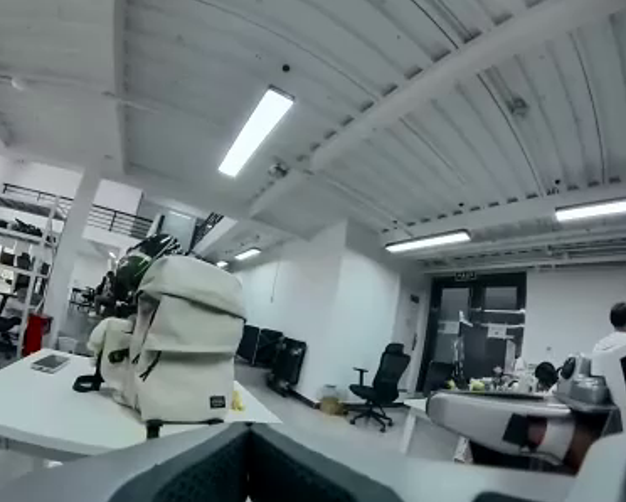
From where the picture was taken, the spot at pixel (x=397, y=130) is about 8 feet away.
In the real scene, the spot at pixel (x=138, y=145) and the backpack at (x=182, y=359) are separated by 11 feet, point to point.
Comparing the backpack at (x=182, y=359) with the spot at pixel (x=266, y=369), the nearer to the camera is the backpack at (x=182, y=359).
The distance from the spot at pixel (x=302, y=130) to the spot at pixel (x=100, y=357) is 8 feet.
